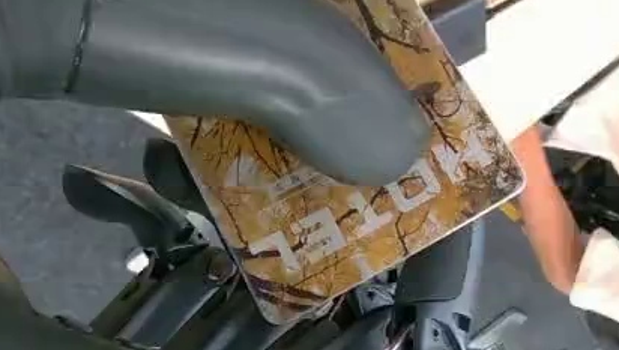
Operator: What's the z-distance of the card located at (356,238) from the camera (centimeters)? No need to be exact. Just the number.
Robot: 12
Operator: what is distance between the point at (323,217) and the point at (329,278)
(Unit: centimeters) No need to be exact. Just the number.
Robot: 1
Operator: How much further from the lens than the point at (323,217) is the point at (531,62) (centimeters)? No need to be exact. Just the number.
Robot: 35
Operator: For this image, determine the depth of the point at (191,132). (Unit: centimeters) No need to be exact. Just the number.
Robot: 13
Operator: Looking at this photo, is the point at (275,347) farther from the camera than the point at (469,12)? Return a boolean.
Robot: false
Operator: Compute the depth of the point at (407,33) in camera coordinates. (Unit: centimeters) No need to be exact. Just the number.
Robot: 12
